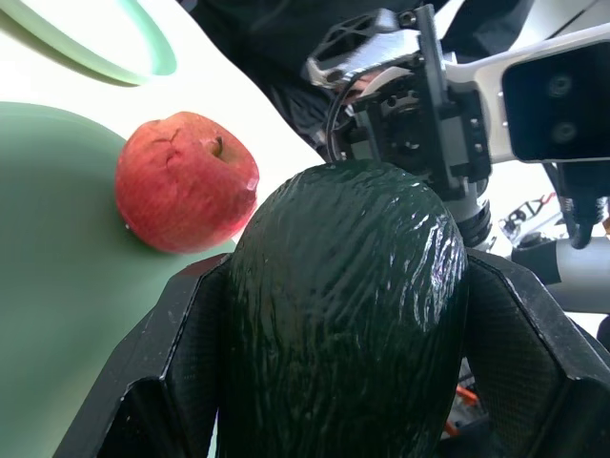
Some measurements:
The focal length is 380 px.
**Question:** How much distance separates the camera from the pinkish-red apple?
**Answer:** The pinkish-red apple sits about 18.0 cm away.

**Question:** How broad is the pinkish-red apple?
**Answer:** My estimate is 7.2 cm.

**Question:** The dark green avocado is how far from the camera?
**Answer:** Around 6.6 cm.

